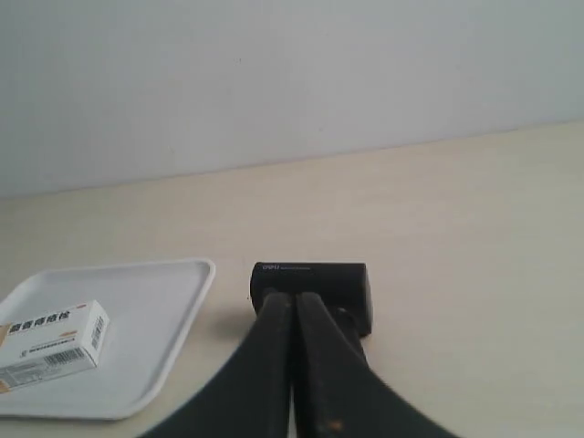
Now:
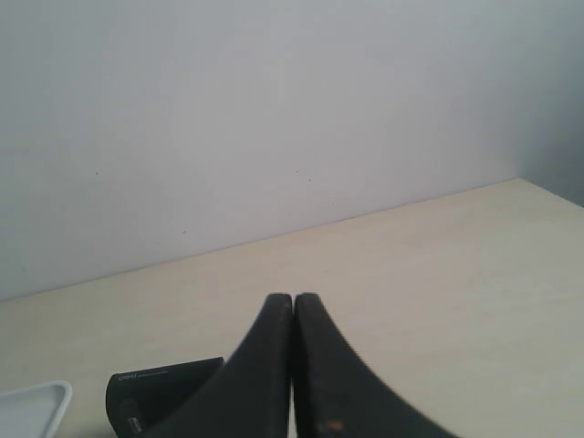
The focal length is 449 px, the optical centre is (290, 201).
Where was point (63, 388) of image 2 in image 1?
[208, 265]
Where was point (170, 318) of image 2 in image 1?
[304, 216]
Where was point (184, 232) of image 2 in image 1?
[321, 131]
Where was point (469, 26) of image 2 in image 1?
out of view
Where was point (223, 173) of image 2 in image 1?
[368, 70]
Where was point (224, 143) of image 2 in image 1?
[374, 34]
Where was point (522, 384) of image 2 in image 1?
out of view
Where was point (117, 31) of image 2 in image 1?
out of view
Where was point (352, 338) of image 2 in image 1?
[506, 265]
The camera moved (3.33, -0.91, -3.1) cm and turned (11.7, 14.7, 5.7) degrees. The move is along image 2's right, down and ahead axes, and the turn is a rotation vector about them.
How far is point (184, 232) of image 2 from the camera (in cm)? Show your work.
In image 1: (321, 131)
Lens distortion: small
Corrected for the turn = (321, 131) rotated by (-11.7, -14.7, -5.7) degrees = (202, 226)
Parallax in x = 202 - 184 = 18 px
Pixels from centre = 202 - 290 = -88 px
Depth = (focal length * move right - pixels from centre * move ahead) / parallax = (449 * 3.33 - (-88) * (-3.1)) / 18 = (1495.17 - 272.8) / 18 = 1222.37 / 18 = 67.9 cm
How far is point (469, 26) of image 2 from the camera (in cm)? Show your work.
In image 1: out of view, so can't triangulate
Depth by eye ≈ 62.2 cm
